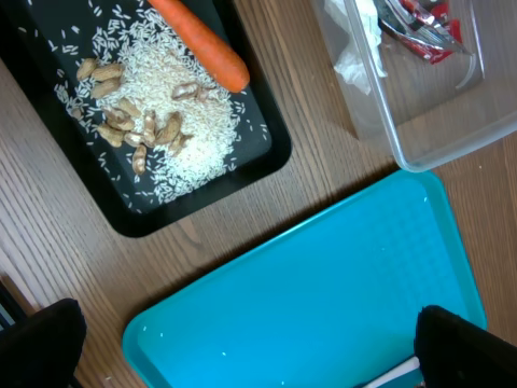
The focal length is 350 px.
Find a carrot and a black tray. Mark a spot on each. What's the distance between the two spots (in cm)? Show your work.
Carrot: at (220, 59), depth ≈ 31.0 cm
Black tray: at (136, 215), depth ≈ 35.9 cm
Difference across the image ≈ 16.7 cm
Depth difference = 35.9 - 31.0 = 4.9 cm
Straight-line distance = sqrt(difference across the image^2 + depth difference^2) = sqrt(16.7^2 + 4.9^2) = 17.4 cm
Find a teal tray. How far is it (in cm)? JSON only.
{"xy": [296, 318], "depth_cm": 43.1}
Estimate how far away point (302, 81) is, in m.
0.35
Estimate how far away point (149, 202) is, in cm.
35.9
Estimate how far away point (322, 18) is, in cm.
33.5
